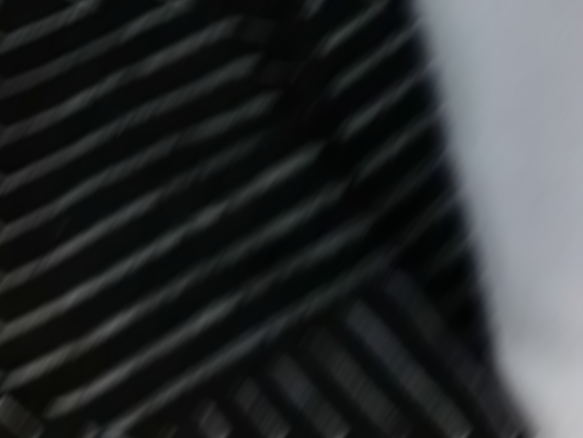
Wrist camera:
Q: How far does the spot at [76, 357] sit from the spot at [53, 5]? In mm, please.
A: 44mm
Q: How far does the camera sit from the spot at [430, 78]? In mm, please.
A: 91mm
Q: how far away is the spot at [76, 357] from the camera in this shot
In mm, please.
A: 83mm
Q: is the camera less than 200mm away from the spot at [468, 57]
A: yes
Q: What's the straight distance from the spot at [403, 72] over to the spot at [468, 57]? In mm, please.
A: 10mm
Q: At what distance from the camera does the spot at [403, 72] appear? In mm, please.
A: 90mm
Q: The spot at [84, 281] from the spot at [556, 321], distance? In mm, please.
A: 60mm
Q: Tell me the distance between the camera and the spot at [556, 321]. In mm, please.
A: 90mm
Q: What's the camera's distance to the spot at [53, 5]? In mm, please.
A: 85mm
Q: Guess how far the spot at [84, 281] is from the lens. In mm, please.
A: 84mm
